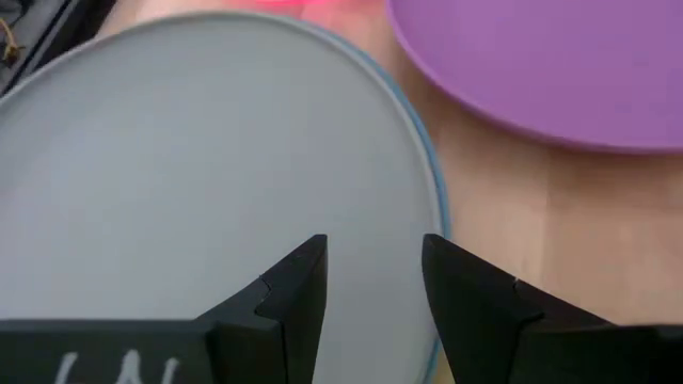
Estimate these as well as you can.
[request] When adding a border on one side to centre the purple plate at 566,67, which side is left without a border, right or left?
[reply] left
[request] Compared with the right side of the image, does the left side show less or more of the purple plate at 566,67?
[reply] less
